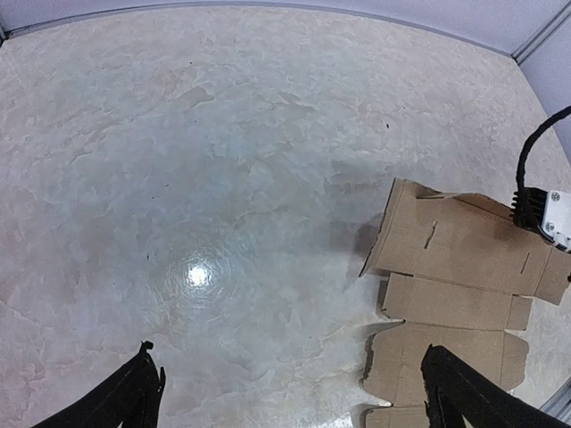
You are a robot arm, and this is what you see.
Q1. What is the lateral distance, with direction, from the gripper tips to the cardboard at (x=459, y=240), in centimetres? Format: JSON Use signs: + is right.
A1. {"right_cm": 17.5}

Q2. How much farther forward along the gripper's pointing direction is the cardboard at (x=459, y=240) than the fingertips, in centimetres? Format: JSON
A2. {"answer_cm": 18.3}

